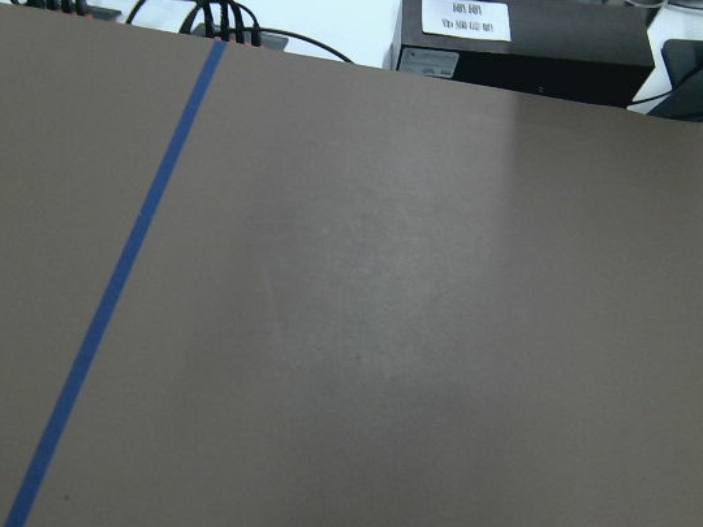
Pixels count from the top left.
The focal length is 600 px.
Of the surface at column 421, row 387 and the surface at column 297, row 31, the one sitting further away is the surface at column 297, row 31.
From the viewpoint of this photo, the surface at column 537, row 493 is 34.2 cm away.
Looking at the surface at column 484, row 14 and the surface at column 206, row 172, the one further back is the surface at column 484, row 14.
